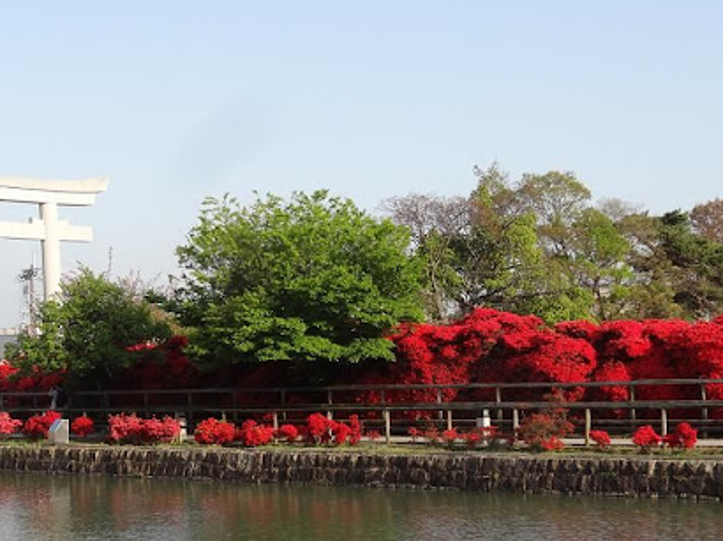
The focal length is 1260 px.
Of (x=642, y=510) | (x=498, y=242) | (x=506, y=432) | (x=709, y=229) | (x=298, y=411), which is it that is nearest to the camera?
(x=642, y=510)

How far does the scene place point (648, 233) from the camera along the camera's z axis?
56755 mm

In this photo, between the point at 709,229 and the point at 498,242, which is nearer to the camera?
the point at 498,242

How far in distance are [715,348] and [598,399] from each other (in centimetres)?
288

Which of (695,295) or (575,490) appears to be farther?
(695,295)

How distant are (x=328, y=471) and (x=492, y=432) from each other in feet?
12.0

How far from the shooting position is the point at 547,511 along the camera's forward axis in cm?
2187

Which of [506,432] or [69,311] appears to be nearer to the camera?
[506,432]

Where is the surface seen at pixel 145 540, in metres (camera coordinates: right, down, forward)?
(-3.49, 4.35, 20.25)

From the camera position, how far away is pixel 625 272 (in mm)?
49994

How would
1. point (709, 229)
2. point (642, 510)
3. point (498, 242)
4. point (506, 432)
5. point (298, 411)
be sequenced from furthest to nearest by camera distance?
point (709, 229) → point (498, 242) → point (298, 411) → point (506, 432) → point (642, 510)

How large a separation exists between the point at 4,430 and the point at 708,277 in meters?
33.2

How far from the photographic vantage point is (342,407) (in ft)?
100

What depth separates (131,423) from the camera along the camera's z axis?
32747 millimetres

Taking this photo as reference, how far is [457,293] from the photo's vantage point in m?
48.9

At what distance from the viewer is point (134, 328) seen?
3685 centimetres

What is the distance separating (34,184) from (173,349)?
421 inches

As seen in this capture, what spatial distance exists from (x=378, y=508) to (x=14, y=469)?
45.6ft

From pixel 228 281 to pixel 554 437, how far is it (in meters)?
11.1

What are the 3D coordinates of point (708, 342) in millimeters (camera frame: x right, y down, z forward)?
(7474, 1560, 27214)

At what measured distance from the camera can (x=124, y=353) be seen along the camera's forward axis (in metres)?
36.1

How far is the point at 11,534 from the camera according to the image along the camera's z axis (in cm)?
2134

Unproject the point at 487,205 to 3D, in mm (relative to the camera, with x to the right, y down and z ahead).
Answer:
(5033, -2599, 50612)
